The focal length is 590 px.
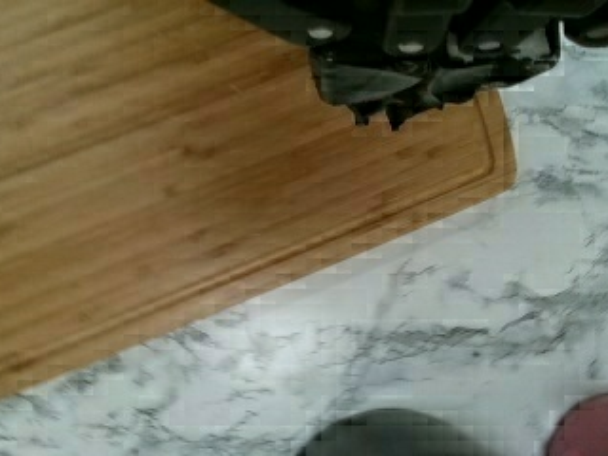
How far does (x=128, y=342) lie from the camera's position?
1.253ft

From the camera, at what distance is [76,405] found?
387mm

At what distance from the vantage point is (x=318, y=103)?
1.329ft

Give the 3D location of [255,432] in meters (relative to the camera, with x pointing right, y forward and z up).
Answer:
(-0.033, 0.398, -0.138)

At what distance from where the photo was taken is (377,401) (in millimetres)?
409

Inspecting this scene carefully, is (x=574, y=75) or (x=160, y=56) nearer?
(x=160, y=56)

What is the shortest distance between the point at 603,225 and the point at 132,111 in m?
0.342

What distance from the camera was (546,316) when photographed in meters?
0.424

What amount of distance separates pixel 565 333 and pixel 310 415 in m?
0.189

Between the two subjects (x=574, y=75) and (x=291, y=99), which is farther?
(x=574, y=75)

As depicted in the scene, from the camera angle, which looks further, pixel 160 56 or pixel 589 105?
pixel 589 105

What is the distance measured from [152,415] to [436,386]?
7.66 inches

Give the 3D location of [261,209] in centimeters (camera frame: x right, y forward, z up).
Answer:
(-2.9, 39.2, 1.2)

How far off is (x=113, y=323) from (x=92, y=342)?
0.72 inches

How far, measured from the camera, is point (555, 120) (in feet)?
1.431

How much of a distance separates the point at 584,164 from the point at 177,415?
33.7 centimetres

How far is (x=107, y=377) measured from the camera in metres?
0.390

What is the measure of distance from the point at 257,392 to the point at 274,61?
0.748ft

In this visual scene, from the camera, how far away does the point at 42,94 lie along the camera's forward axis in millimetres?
391

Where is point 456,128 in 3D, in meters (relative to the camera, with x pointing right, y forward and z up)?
(0.105, 0.410, 0.069)

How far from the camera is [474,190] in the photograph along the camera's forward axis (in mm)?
406
